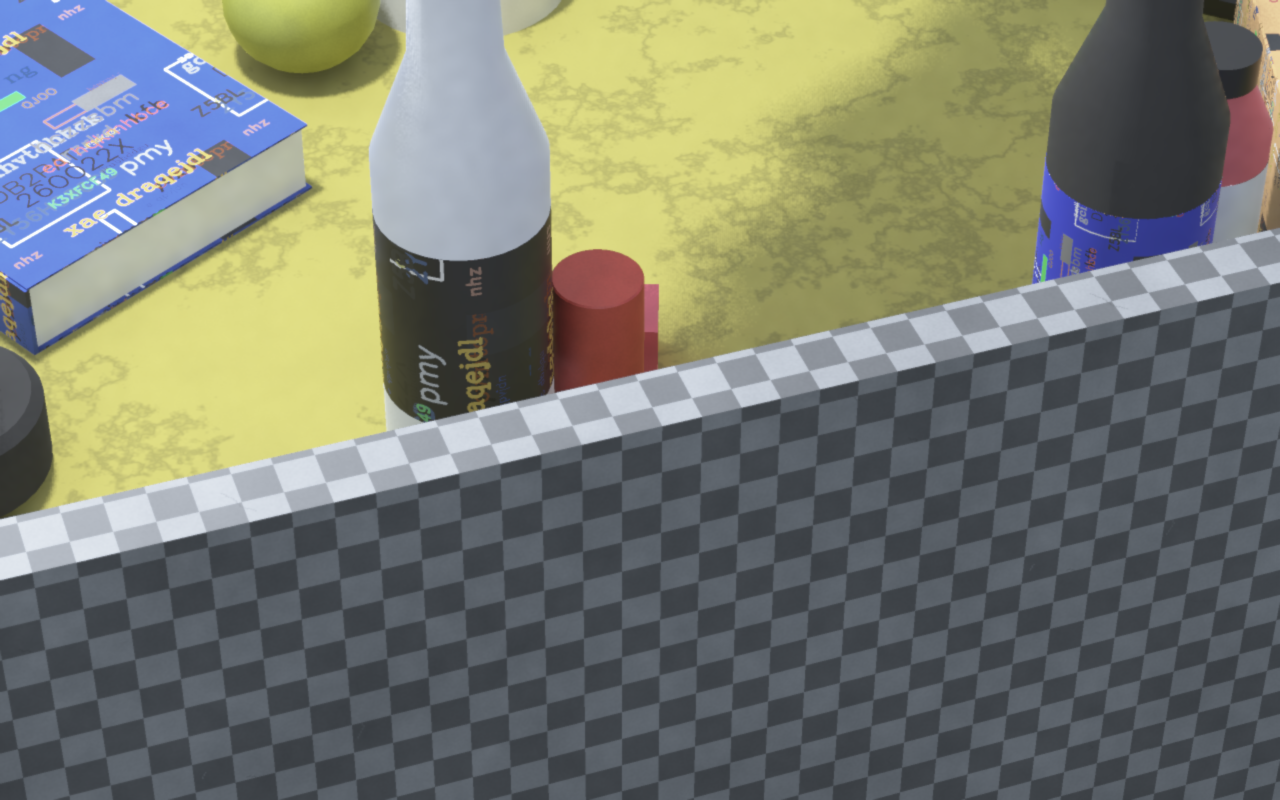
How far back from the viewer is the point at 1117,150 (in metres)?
1.09

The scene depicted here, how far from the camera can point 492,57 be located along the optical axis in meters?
1.05

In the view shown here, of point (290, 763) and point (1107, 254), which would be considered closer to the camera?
point (290, 763)

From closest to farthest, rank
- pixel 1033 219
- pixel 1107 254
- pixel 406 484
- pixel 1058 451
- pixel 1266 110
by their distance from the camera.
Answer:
pixel 406 484
pixel 1058 451
pixel 1107 254
pixel 1266 110
pixel 1033 219

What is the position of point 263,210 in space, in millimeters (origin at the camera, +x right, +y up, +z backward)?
(-147, 74, -1287)

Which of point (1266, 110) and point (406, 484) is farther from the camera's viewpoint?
point (1266, 110)

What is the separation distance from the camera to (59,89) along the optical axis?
50.99 inches

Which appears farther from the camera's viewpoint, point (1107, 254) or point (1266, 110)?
point (1266, 110)

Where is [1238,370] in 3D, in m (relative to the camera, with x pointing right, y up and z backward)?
(0.156, 0.008, -0.858)

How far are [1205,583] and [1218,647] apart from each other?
0.03 metres

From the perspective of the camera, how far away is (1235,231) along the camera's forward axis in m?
1.21

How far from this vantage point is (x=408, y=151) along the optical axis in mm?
1067

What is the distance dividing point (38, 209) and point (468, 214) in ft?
0.78

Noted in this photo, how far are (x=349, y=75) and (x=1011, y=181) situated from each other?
0.904 feet

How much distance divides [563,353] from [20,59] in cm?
29.3

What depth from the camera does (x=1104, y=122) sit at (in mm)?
1086

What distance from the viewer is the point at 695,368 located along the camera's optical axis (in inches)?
32.11

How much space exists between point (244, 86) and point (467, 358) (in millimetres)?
236

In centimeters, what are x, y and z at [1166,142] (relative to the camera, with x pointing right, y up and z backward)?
(17.3, 8.5, -108.4)

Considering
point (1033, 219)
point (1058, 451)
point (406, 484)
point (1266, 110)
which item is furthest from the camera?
point (1033, 219)

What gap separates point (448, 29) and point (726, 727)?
273mm

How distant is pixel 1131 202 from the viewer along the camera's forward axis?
1098 mm

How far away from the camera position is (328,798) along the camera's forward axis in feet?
2.77
